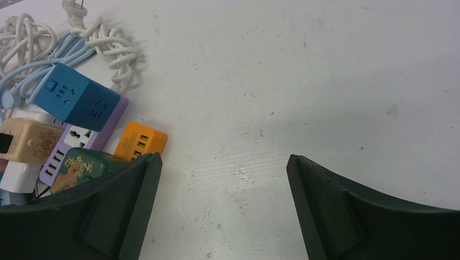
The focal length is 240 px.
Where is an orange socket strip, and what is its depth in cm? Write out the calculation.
Location: (142, 140)
Endpoints: (121, 137), (161, 153)
Span in pixels = √((161 − 121)² + (153 − 137)²) = 43 px
Physical span ≈ 5.5 cm
Depth = focal length × physical span / span in pixels = 240 × 5.5 / 43 = 30.7 cm
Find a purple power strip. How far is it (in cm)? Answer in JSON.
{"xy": [98, 141], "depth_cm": 33.6}
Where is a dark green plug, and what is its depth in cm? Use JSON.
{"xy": [87, 163], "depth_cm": 24.3}
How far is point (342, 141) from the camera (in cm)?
26.1
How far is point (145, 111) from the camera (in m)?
0.352
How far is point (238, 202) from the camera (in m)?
0.278
